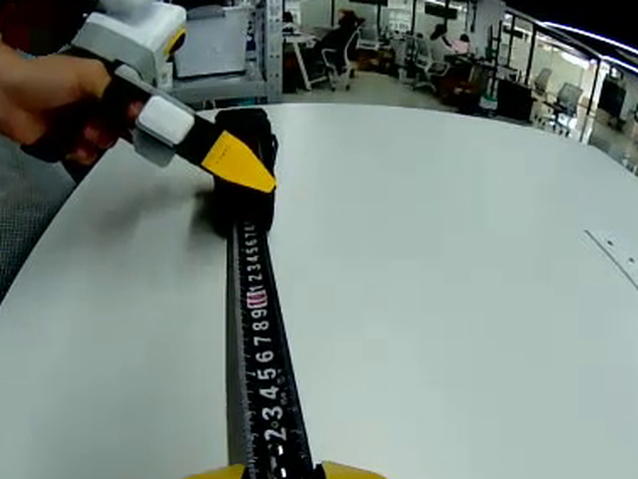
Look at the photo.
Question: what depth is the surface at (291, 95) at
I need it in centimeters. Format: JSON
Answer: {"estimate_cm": 381.8}

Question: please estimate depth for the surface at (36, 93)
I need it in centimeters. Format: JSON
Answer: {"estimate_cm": 16.8}

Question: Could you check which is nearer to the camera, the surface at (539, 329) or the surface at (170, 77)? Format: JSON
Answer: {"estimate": "surface at (539, 329)"}

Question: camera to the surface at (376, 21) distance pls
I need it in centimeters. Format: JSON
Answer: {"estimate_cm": 508.0}

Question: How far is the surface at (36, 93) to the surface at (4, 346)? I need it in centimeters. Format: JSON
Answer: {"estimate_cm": 17.1}

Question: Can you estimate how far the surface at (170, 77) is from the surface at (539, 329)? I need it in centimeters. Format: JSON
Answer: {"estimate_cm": 121.9}

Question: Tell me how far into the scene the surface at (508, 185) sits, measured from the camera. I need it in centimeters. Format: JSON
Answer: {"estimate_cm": 40.4}

